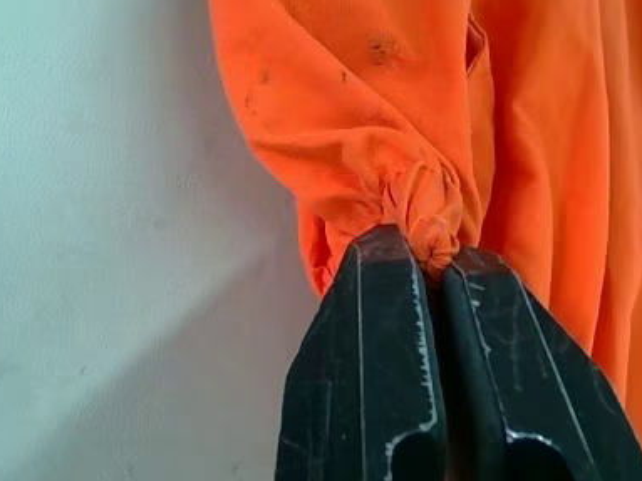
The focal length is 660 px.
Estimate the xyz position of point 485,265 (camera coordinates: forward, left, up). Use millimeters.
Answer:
(80, -20, -3)

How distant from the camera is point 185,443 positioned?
0.121m

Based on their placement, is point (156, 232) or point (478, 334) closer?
point (478, 334)

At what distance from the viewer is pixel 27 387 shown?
0.108 meters

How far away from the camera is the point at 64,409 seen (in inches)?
4.37

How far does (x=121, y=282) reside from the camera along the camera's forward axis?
117 millimetres

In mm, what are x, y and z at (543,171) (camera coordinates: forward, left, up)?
(122, -42, 13)

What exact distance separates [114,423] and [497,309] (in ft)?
0.241

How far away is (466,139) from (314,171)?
0.026 m

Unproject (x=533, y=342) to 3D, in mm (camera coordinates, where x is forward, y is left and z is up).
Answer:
(66, -22, -10)

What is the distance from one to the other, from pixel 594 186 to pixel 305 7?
0.068 metres

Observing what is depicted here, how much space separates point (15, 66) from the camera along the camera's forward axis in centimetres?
11.0

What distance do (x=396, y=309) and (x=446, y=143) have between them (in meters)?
0.043

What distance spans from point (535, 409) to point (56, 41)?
0.098 meters

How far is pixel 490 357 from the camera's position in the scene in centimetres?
6.5

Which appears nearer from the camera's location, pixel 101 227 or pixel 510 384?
pixel 510 384

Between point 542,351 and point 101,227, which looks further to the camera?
point 101,227

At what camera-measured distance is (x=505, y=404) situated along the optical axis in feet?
0.199

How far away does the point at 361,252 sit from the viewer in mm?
83

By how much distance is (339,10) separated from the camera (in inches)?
4.28
